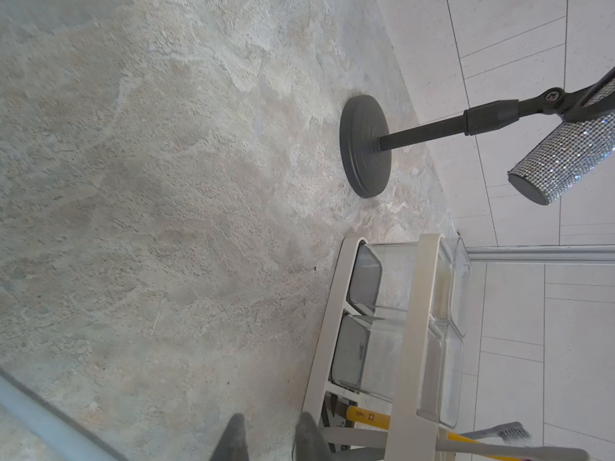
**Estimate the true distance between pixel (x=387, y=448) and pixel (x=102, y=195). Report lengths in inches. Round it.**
Estimated: 10 inches.

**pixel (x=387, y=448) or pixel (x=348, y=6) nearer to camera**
That would be pixel (x=387, y=448).

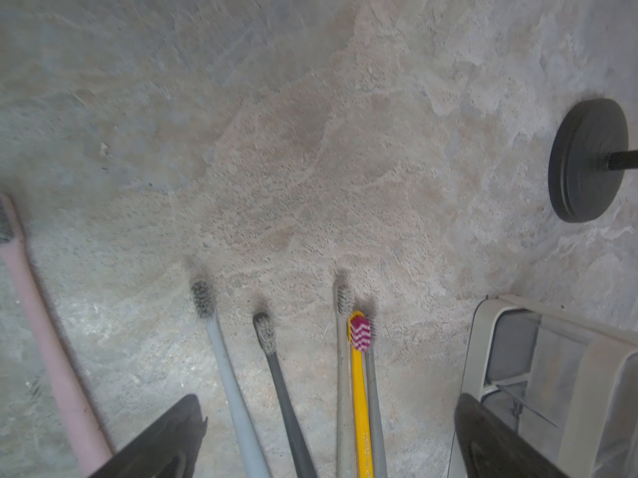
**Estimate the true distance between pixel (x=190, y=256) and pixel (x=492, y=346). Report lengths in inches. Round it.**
Estimated: 10 inches.

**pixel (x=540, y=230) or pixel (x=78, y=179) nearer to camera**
That would be pixel (x=78, y=179).

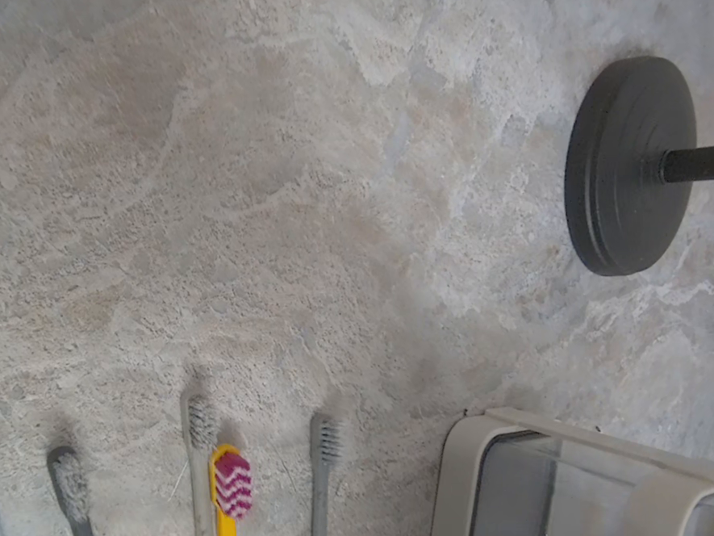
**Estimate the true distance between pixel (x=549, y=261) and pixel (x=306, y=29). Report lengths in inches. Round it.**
Estimated: 8 inches.

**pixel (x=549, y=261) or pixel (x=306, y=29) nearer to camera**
That would be pixel (x=306, y=29).

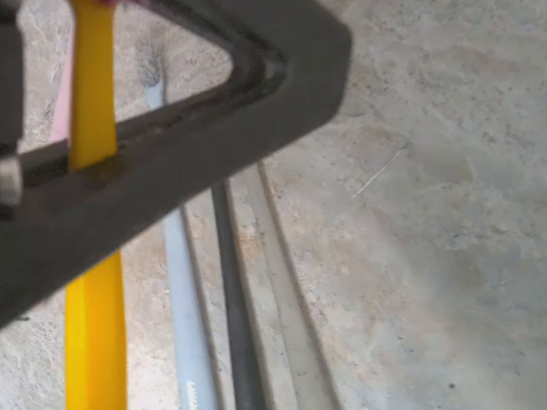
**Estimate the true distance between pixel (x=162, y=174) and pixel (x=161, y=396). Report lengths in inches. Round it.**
Estimated: 7 inches.

